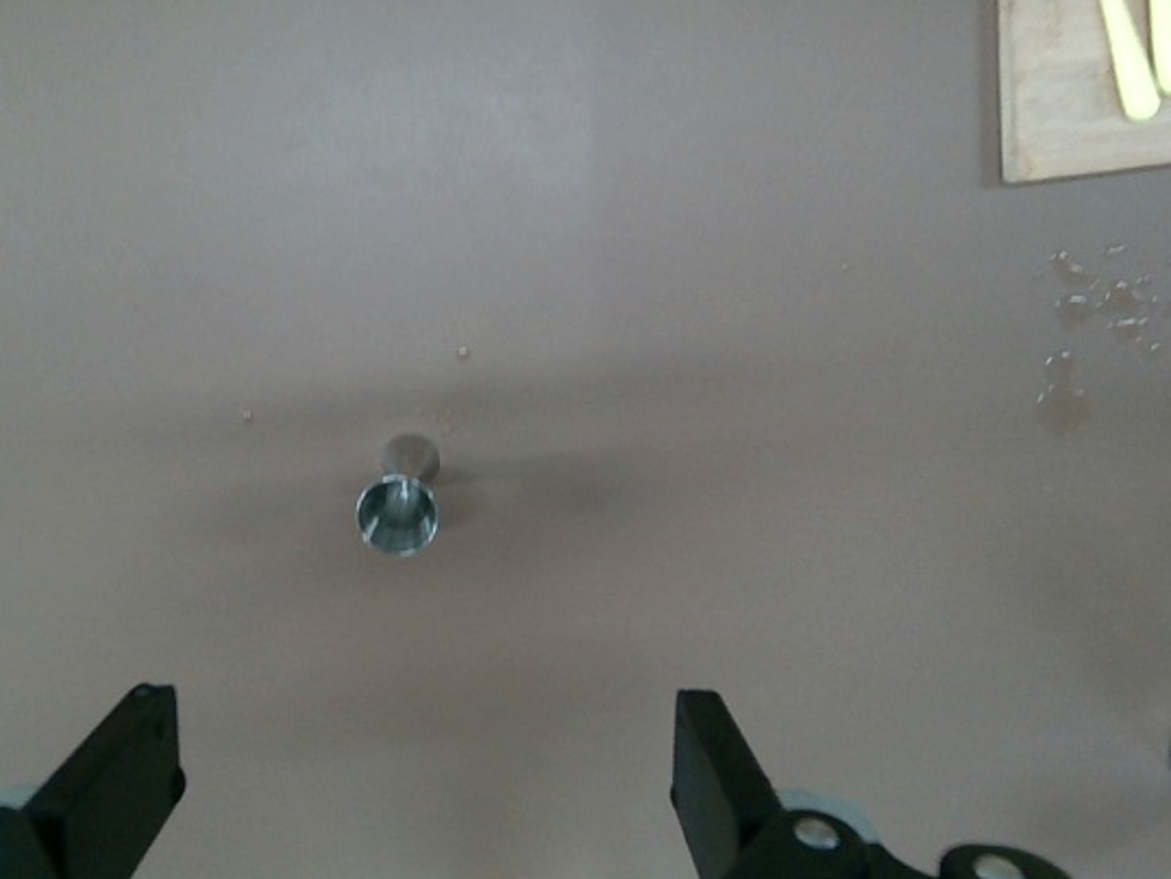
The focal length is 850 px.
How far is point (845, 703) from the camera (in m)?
0.648
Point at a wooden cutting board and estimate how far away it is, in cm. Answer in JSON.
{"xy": [1065, 122], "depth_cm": 54.9}
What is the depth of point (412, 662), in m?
0.629
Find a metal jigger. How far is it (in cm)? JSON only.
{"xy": [401, 510], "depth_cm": 58.3}
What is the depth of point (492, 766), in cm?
64.8
